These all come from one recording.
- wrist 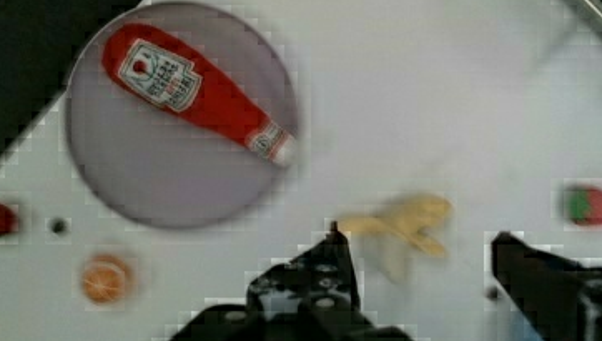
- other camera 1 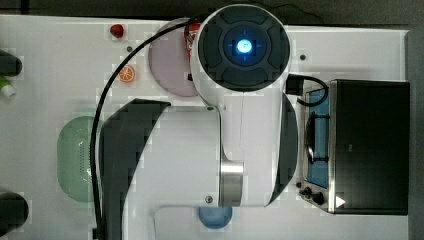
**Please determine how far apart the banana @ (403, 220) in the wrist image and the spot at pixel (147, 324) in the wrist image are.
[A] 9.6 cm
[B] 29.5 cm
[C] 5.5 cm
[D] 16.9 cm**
[B] 29.5 cm

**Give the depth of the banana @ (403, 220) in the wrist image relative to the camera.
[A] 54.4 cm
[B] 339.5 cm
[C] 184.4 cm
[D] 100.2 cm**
[A] 54.4 cm

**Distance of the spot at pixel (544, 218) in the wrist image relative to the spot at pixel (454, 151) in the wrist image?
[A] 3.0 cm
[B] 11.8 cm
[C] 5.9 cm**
[B] 11.8 cm

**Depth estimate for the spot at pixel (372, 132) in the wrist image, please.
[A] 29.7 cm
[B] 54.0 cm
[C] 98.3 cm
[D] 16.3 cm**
[B] 54.0 cm

